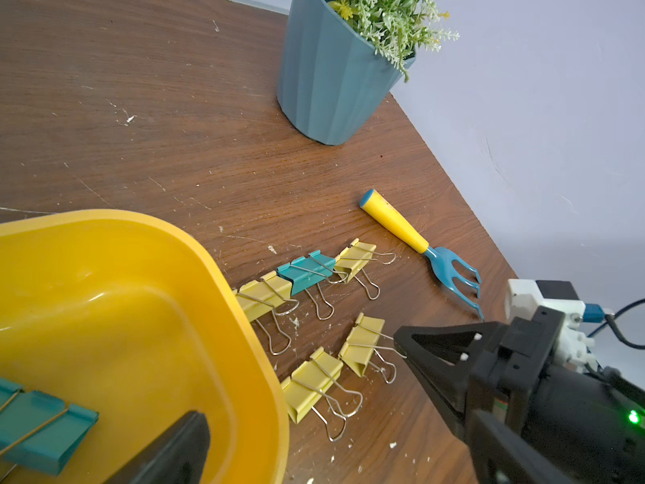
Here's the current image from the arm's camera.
* **the storage box near (115, 226) range from camera:** 14.7 centimetres
* **straight-line distance the teal folded-metal binder clip near (18, 422) to the storage box near (115, 226):** 9.7 centimetres
* **the plant pot near (324, 92) depth estimate:** 29.2 centimetres
